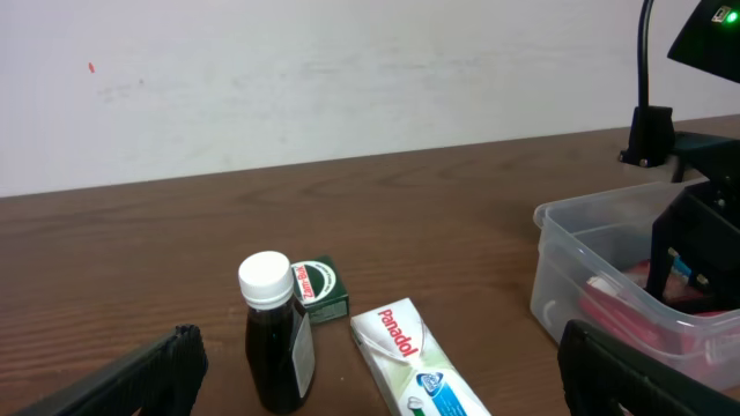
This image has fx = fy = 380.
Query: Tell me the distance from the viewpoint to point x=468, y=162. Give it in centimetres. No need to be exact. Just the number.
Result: 60
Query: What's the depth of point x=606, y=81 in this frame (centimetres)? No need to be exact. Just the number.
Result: 67
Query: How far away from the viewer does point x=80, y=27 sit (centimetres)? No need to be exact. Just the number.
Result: 46
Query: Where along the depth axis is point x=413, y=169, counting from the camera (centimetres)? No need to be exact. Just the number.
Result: 59
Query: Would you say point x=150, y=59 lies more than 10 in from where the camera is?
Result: Yep
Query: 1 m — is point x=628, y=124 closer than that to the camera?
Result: Yep
